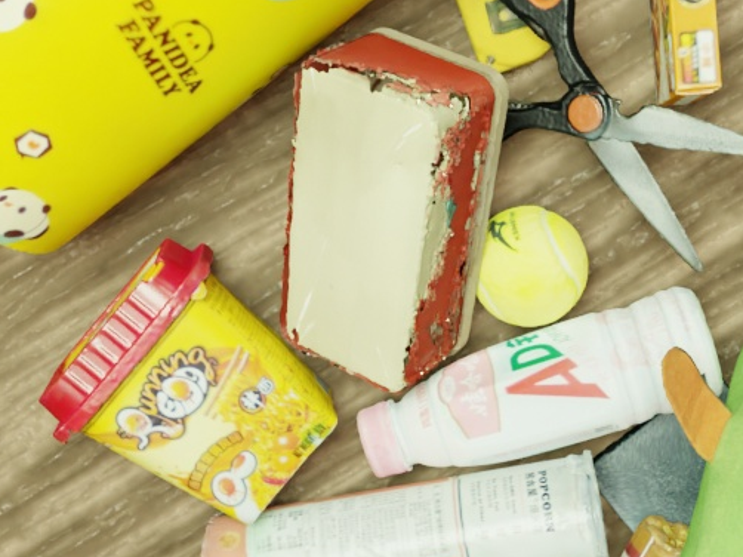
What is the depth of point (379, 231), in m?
0.643
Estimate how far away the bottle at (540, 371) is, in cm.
74.8
